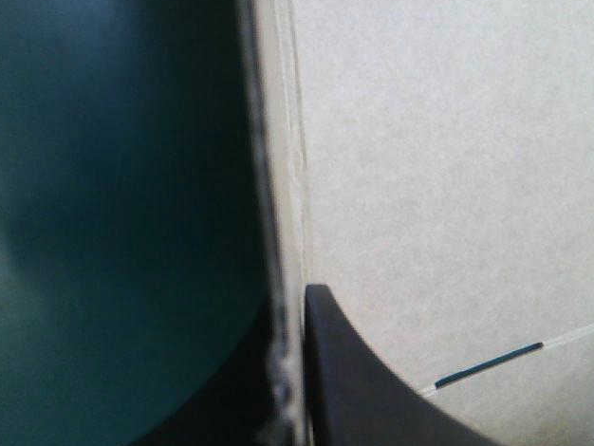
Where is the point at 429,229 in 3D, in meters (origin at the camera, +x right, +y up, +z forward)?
(0.051, -0.002, 0.181)

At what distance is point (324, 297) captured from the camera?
0.356ft

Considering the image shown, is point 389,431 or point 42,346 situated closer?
point 389,431

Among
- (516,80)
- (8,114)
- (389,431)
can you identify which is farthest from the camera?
(516,80)

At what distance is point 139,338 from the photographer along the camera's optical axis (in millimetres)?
150

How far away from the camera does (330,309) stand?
10.2cm

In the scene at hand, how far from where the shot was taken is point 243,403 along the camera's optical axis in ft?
0.233

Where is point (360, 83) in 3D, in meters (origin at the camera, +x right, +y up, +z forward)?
(0.021, 0.045, 0.151)

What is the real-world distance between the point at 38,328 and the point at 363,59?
127mm

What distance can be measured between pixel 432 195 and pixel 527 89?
0.053 meters

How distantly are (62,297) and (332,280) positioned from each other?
88mm

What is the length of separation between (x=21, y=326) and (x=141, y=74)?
79 mm

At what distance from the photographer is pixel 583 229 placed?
0.692 feet

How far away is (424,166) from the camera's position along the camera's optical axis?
171 millimetres

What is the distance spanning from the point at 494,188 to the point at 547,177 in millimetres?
27

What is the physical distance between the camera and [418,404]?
69 millimetres

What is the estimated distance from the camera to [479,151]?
0.177 metres

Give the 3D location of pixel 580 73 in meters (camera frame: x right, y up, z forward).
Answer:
(0.110, 0.058, 0.182)

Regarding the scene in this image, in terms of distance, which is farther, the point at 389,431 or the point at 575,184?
the point at 575,184

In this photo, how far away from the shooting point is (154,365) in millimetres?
155

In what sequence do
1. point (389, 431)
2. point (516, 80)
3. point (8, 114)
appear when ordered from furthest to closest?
point (516, 80) → point (8, 114) → point (389, 431)

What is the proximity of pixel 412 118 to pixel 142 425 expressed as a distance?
0.138 metres

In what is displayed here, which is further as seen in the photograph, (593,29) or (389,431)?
(593,29)
